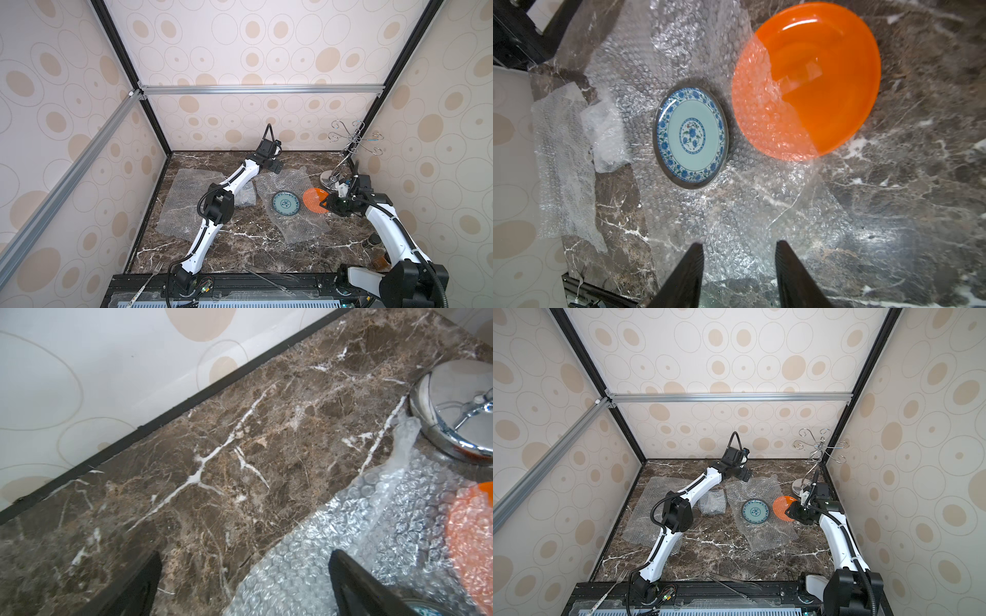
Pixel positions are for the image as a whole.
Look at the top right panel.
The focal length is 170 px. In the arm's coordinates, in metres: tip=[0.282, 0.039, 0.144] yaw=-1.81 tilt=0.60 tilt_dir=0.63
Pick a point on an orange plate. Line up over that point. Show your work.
Orange plate: pixel (826, 74)
Going straight down, the gripper lands at: (790, 187)
Offset right in the picture ≈ 0.036 m
Offset up in the picture ≈ 0.120 m
Picture right, in the arm's axes = (cos(yaw), sin(yaw)) = (cos(-1.81), sin(-1.81)) = (-0.237, -0.972)
Picture up, in the arm's axes = (-sin(yaw), cos(yaw)) = (0.972, -0.237)
Move = offset right × picture right + offset up × picture up = 0.036 × (-0.237, -0.972) + 0.120 × (0.972, -0.237) = (0.108, -0.063) m
Goal = tip + move = (0.282, 0.039) + (0.108, -0.063) = (0.390, -0.024) m
Length of the move = √(0.108² + (-0.063)²) = 0.125 m
Lined up before moving (within 0.02 m)? 0.125 ≥ 0.02, so no
